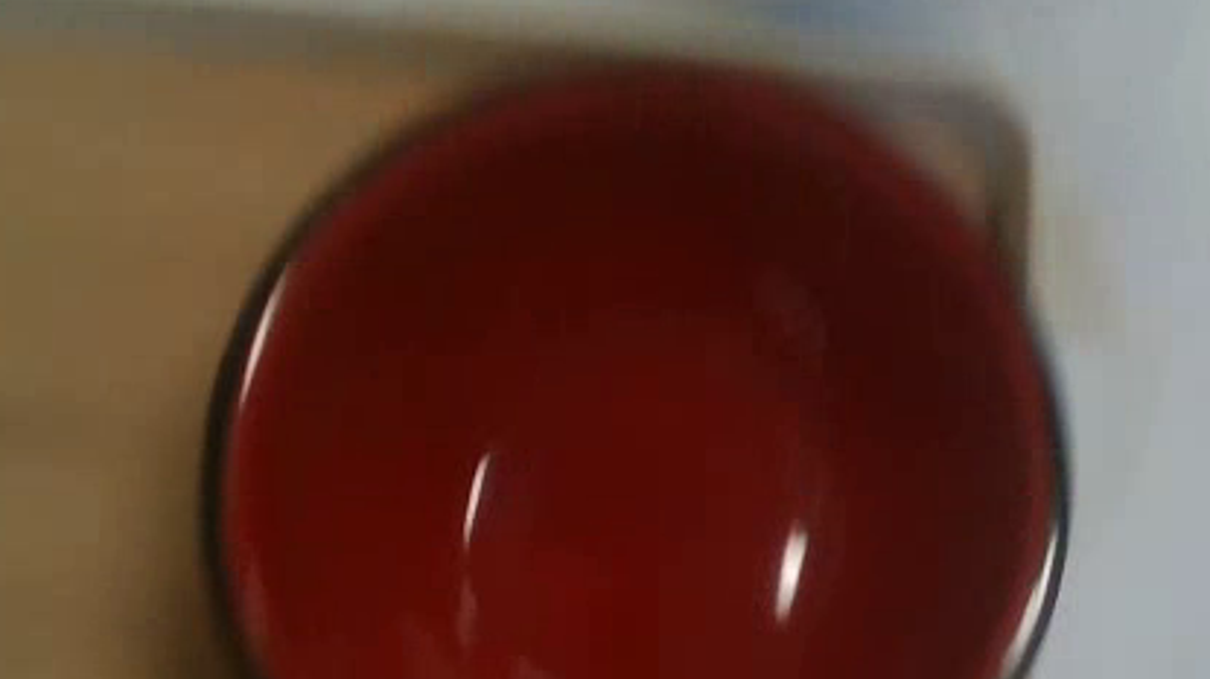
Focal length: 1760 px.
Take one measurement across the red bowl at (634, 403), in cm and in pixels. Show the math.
True size ≈ 16.0 cm
Edge pixels: (207, 489), (1059, 479)
Size in pixels = sqrt((1059 - 207)^2 + (489 - 479)^2) = 852 px
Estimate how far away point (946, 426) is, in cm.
36.1
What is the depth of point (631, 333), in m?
0.375
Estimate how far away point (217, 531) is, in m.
0.322
